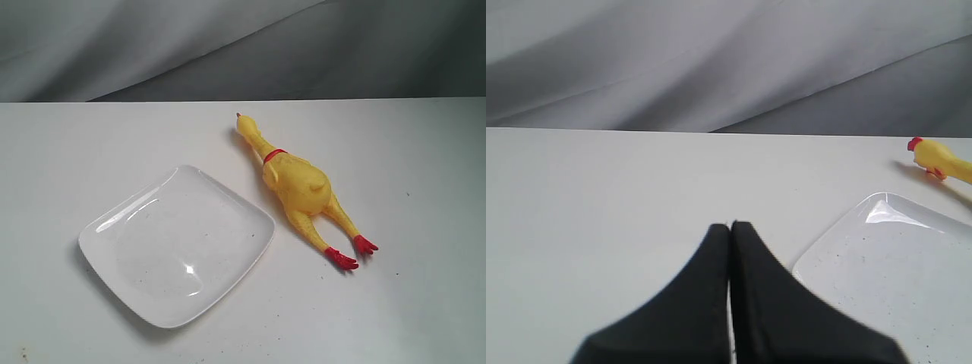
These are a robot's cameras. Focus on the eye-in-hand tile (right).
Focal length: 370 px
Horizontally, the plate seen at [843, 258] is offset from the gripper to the right.
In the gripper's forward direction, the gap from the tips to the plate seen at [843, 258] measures 24 cm.
